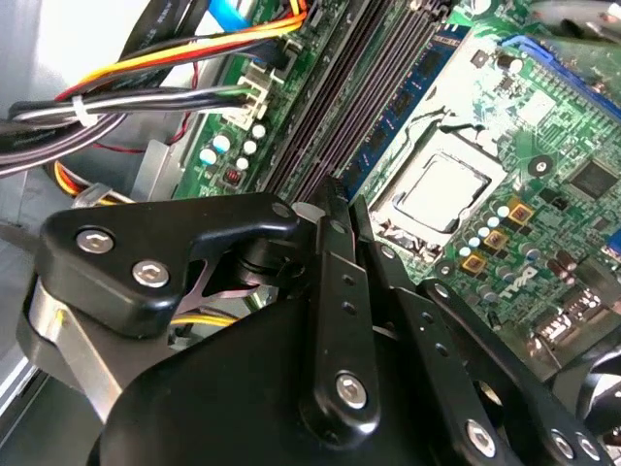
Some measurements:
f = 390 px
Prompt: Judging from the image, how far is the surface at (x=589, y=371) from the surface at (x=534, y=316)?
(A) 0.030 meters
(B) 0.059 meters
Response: (B)

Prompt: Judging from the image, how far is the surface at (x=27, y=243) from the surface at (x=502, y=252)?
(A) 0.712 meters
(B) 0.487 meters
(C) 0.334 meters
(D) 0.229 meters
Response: (D)

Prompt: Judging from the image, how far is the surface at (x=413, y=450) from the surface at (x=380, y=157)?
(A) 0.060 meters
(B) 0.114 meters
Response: (B)

